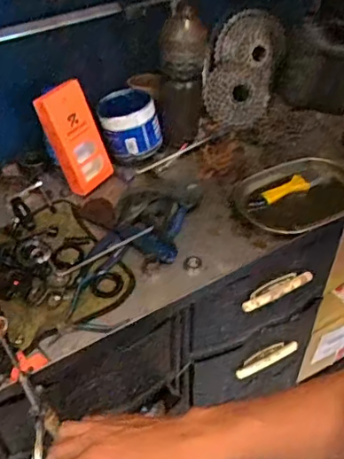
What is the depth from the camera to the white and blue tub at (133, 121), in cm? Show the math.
Opposite edges: (119, 89), (142, 160)
True size across the line of sight ≈ 13.7 cm
Size in the image = √((142 − 119)² + (160 − 89)²) = 75 px
Focal length ≈ 550 px
Distance = focal length × true size / size in the image = 550 × 13.7 / 75 = 100.5 cm
